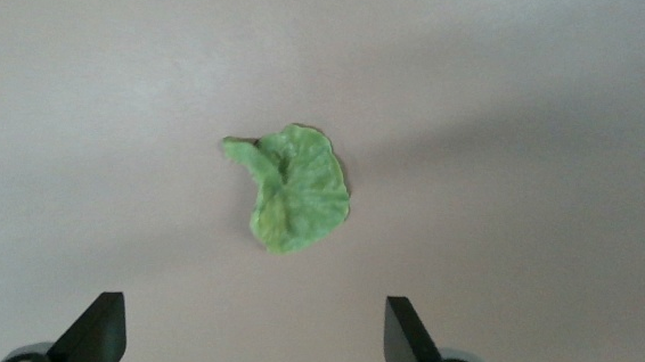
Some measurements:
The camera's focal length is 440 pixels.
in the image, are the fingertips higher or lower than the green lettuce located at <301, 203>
In the image, the fingertips appear lower than the green lettuce located at <301, 203>.
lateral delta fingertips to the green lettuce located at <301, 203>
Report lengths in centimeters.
Roughly 2.6 cm to the right for the green lettuce located at <301, 203>.
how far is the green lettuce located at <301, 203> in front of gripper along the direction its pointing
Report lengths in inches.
9.2 in along the approach axis.
